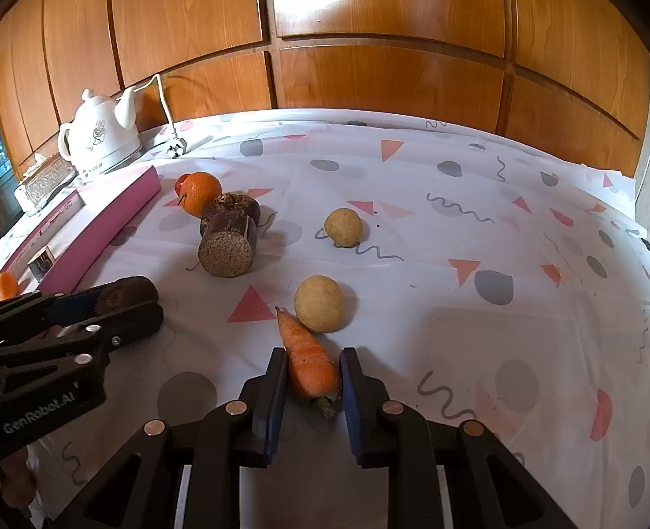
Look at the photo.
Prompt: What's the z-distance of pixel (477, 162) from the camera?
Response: About 26.4 cm.

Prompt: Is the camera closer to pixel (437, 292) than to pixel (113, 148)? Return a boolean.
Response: True

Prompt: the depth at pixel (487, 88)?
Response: About 31.2 cm.

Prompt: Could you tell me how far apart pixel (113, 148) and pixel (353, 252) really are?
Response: About 49.3 cm.

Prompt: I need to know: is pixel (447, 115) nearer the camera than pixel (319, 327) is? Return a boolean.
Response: False

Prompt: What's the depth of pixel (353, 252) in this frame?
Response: About 18.2 cm.

